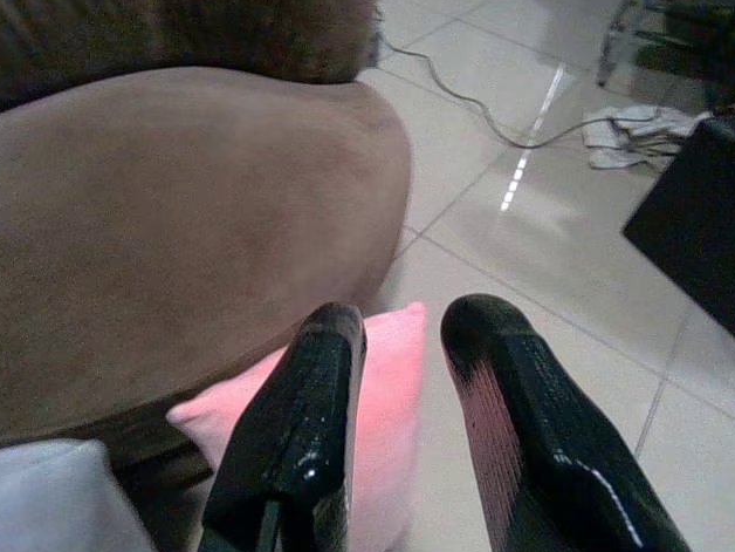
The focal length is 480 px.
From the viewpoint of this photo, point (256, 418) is 0.063 metres away.
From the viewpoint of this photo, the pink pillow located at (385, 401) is 0.512 metres away.
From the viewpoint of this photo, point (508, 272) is 1.048 metres away.
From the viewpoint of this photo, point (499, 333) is 0.079 metres away.
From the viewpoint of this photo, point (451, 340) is 0.098 metres away.
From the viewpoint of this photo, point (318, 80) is 0.764 metres away.
